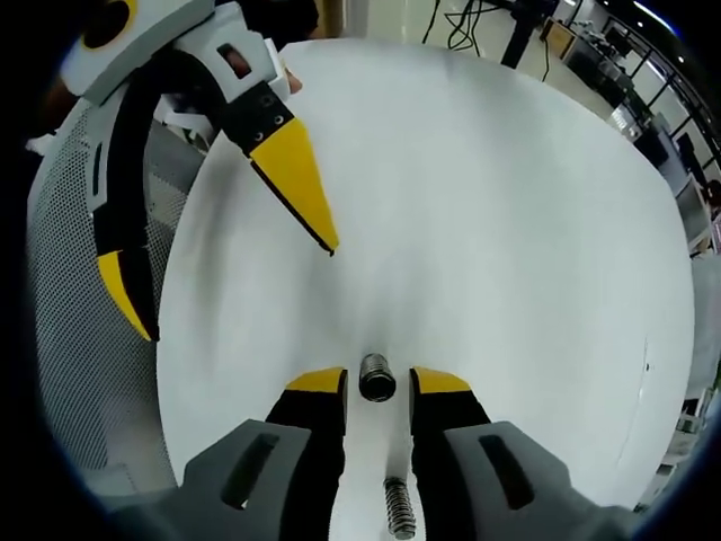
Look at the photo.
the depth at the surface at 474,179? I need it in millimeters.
The surface at 474,179 sits about 176 mm away.
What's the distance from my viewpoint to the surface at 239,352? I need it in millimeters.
The camera is 138 mm from the surface at 239,352.
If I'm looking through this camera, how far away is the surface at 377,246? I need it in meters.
0.159 m or so.
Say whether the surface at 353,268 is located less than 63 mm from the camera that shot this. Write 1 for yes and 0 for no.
0
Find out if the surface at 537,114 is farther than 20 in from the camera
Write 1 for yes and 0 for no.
0
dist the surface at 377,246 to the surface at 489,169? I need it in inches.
approx 4.9 in
